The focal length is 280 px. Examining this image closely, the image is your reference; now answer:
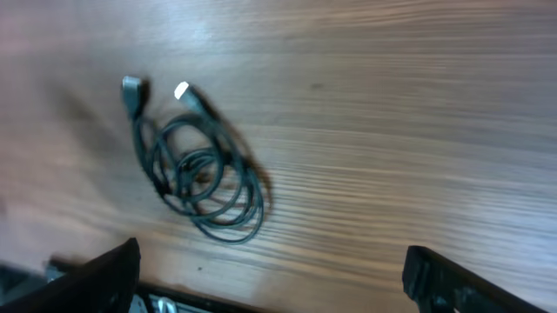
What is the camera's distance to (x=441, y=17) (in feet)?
0.632

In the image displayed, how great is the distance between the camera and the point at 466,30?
0.191 m

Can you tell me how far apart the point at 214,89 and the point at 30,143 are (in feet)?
1.070

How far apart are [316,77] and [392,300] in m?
0.250

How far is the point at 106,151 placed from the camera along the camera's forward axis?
35.6 centimetres

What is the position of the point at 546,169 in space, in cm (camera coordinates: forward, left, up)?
(20.8, -20.1, -1.0)

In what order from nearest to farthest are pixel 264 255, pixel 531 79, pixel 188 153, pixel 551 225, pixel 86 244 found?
pixel 531 79 → pixel 551 225 → pixel 188 153 → pixel 264 255 → pixel 86 244

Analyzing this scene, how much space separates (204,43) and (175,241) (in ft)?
0.862

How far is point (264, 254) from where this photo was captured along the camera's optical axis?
1.109 ft

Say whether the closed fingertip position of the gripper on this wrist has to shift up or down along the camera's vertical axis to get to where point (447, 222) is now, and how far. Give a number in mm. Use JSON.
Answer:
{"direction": "down", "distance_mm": 24}

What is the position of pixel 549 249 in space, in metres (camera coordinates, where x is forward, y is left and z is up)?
(0.230, -0.225, -0.077)

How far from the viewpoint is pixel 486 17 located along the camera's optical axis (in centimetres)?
18.5

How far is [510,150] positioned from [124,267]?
0.259 meters

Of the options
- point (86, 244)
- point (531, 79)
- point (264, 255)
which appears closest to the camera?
point (531, 79)

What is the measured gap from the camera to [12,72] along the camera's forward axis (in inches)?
13.98

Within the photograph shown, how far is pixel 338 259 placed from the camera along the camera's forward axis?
1.002ft

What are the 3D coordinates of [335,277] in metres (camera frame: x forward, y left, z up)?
(0.317, -0.067, -0.138)

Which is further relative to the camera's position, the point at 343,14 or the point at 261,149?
the point at 261,149

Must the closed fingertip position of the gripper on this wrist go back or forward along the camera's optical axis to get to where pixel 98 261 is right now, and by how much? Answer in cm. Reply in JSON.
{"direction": "back", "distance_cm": 1.9}

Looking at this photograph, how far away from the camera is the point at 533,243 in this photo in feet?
0.762

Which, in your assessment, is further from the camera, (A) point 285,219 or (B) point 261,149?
(A) point 285,219

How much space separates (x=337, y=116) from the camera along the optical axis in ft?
0.799

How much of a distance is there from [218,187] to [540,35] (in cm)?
29.5

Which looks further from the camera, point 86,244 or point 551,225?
point 86,244

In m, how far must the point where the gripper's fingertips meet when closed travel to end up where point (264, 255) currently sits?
0.259

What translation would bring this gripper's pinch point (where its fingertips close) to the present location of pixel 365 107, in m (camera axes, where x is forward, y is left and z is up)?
(0.138, -0.074, 0.075)

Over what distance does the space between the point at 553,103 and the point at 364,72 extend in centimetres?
12.7
